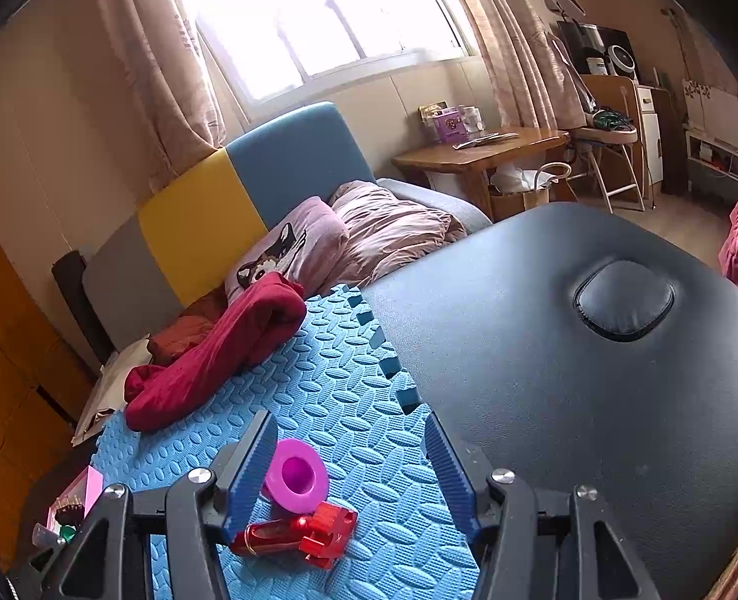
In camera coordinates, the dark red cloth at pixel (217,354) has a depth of 13.0in.
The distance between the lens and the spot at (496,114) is 47.8in.
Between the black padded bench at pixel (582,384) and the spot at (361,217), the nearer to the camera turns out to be the black padded bench at pixel (582,384).
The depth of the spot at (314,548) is 5.4in.
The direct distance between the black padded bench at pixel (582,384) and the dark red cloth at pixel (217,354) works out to 15.2in.
